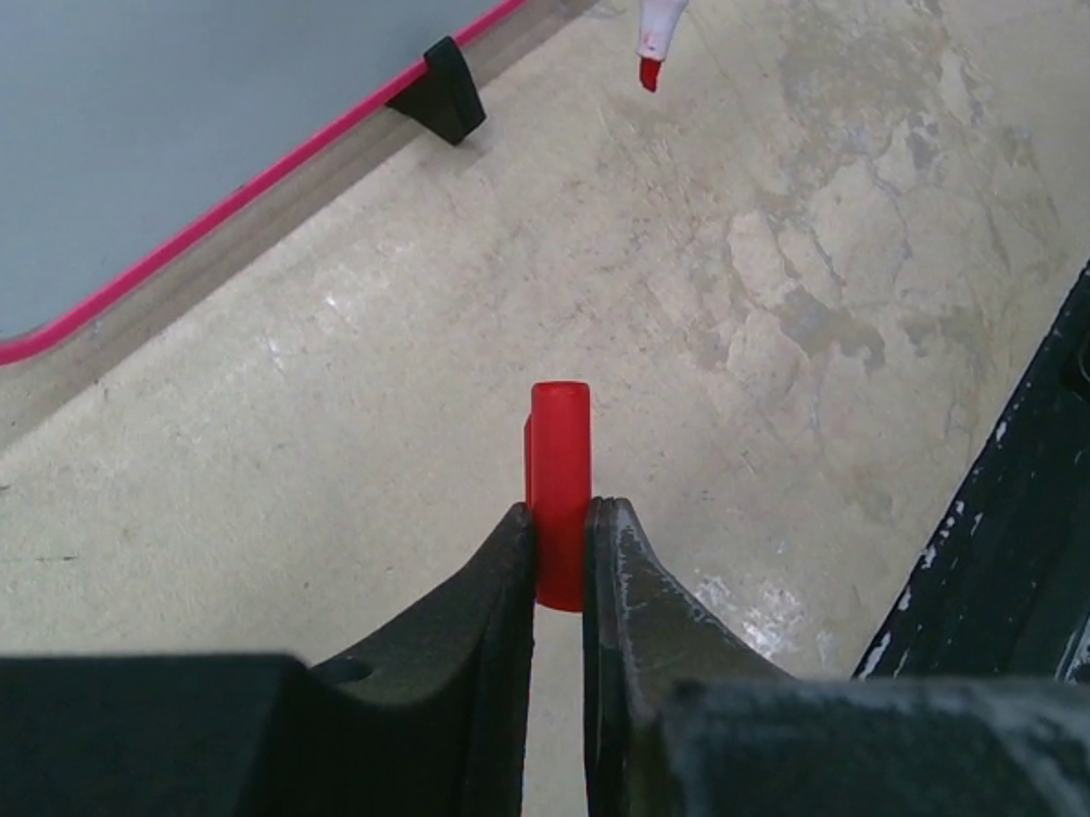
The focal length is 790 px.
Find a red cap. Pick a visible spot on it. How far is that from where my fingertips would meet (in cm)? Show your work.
Where the fingertips would meet: pixel (574, 513), depth ≈ 14.8 cm
Red cap: pixel (559, 469), depth ≈ 14.1 cm
Forward = object depth - fingertip depth = 14.1 - 14.8 = -0.7 cm
Right of the fingertips ≈ -0.2 cm
Down from the fingertips ≈ -0.9 cm
Distance = √(forward² + right² + down²) = √((-0.7)² + (-0.2)² + (-0.9)²) = 1.2 cm
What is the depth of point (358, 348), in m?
0.245
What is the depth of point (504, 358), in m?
0.259
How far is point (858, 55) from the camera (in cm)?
38.4
